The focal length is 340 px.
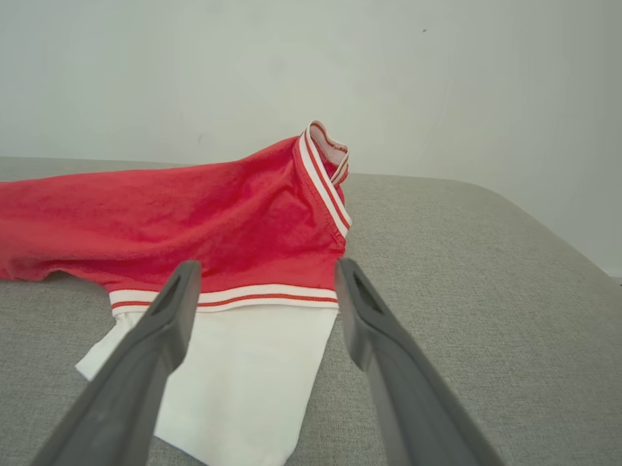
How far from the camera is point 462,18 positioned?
1.976 feet

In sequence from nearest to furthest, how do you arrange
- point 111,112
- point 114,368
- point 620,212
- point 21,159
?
point 114,368 < point 21,159 < point 111,112 < point 620,212

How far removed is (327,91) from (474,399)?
1.863ft

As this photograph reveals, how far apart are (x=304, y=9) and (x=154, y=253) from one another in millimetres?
531

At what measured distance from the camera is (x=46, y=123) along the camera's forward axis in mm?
610

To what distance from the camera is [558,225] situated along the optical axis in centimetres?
79.7

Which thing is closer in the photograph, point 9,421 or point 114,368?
point 114,368

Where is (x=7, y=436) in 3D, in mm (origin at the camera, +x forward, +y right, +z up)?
(148, -160, -108)

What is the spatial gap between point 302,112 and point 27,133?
1.793ft

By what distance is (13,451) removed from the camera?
143 millimetres

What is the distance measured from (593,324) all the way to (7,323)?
0.43m

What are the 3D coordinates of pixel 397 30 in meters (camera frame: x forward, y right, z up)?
(0.602, 0.145, 0.343)

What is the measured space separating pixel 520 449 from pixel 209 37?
26.43 inches

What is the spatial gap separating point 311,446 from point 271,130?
58.4 cm

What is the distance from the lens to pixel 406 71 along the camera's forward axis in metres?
0.63

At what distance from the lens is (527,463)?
0.17 metres

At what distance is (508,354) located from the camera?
0.23 m

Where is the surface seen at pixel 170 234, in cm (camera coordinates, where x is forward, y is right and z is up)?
(23.7, -10.3, -0.1)

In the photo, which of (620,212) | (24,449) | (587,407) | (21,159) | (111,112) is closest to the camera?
(24,449)

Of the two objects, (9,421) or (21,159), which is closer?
(9,421)

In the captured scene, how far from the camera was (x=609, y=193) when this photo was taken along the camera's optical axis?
0.77m

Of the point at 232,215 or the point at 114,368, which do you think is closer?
the point at 114,368

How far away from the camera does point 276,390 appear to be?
0.19 metres
